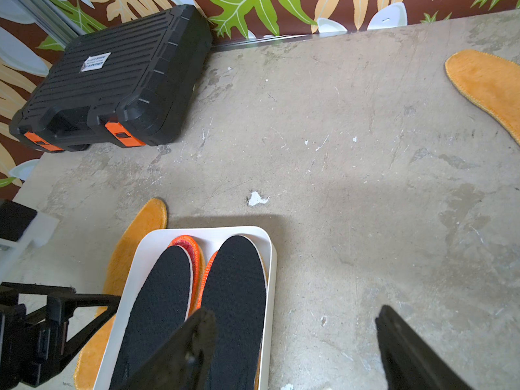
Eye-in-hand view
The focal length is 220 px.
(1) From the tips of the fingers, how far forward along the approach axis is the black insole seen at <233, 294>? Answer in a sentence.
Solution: The black insole seen at <233, 294> is 102 millimetres ahead.
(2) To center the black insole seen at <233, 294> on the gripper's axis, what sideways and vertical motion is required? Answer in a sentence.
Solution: The in-plane displacement from the gripper axis to the black insole seen at <233, 294> amounts to 64 millimetres to the left and 106 millimetres down.
